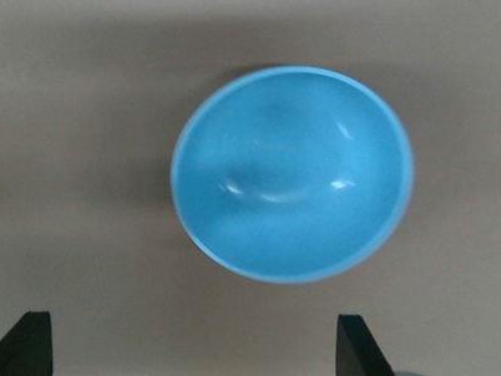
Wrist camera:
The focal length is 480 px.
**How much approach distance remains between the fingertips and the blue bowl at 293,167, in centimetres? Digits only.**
15.5

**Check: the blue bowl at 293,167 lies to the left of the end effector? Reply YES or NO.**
NO

